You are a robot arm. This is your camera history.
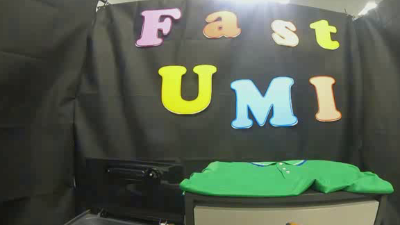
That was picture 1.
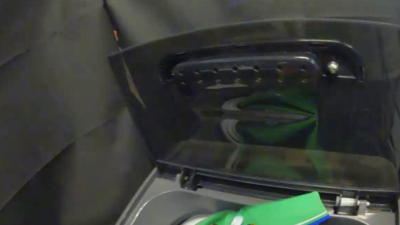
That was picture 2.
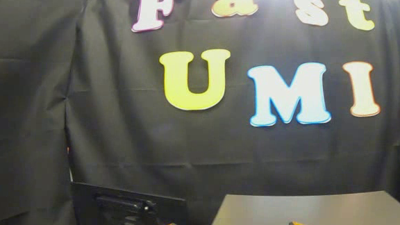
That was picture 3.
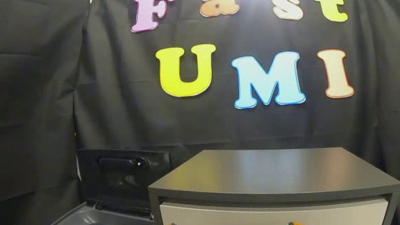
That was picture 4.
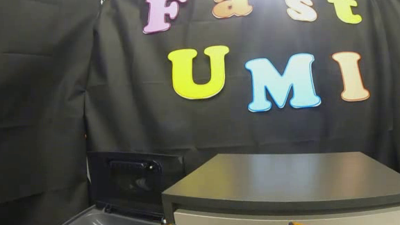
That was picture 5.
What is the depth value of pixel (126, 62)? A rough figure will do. Approximately 119 cm.
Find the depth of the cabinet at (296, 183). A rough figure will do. Approximately 30 cm.
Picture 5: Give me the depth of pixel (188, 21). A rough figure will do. Approximately 121 cm.
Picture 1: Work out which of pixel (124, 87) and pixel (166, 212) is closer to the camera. Pixel (166, 212).
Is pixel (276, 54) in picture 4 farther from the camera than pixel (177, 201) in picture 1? Yes.
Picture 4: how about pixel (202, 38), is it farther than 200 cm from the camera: No.
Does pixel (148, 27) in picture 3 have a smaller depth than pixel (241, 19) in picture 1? Yes.
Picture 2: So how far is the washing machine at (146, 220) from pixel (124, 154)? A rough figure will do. Approximately 44 cm.
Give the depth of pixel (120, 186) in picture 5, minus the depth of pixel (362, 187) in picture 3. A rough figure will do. -12 cm.
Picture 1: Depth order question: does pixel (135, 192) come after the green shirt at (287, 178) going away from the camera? Yes.
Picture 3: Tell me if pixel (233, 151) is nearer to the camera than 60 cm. No.
